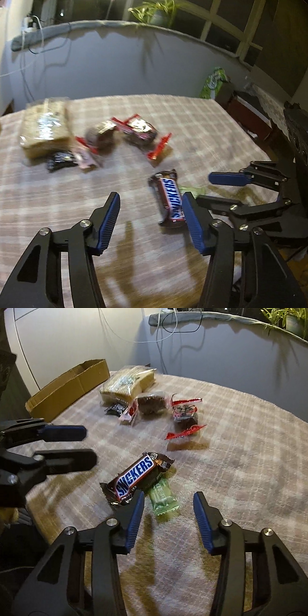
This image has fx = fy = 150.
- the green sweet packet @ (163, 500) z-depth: 13.7cm.
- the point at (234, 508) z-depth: 12.7cm.
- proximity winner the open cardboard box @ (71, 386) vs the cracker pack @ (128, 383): The cracker pack.
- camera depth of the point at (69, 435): 14.0cm.
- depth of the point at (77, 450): 10.1cm.
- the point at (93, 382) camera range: 33.6cm.
